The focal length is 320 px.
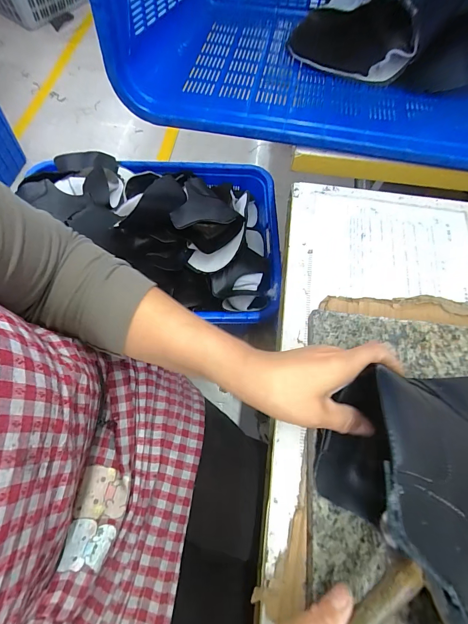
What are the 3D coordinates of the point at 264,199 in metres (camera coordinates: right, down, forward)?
(0.092, -0.364, 0.999)

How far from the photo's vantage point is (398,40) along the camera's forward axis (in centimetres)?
52.6

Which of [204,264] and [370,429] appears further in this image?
[204,264]

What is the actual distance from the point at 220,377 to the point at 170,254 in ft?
2.044

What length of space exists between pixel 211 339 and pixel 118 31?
0.479 metres

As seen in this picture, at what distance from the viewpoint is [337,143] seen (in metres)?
0.487

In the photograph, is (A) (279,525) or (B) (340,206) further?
(B) (340,206)

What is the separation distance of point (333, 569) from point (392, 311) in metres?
0.270

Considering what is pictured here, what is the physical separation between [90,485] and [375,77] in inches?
29.74

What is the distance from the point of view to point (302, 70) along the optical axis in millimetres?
570

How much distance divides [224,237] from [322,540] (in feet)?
2.054

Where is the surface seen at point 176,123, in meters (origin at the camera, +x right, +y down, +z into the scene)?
(-0.096, -0.311, 0.500)

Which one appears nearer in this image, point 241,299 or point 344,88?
point 344,88

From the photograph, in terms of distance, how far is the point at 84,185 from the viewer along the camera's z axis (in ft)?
2.534

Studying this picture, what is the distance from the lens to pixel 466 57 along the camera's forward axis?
0.562 metres

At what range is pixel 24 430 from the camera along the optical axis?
18.4 centimetres

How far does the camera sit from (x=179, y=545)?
36.8 cm

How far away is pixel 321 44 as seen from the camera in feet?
1.858

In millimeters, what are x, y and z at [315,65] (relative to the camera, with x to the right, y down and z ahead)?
(151, -468, 585)

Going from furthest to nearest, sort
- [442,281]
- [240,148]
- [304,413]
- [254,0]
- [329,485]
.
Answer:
[240,148]
[254,0]
[442,281]
[329,485]
[304,413]

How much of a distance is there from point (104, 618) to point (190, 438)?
7.35 inches

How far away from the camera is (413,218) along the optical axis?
0.457 meters

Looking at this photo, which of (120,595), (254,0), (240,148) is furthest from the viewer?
(240,148)
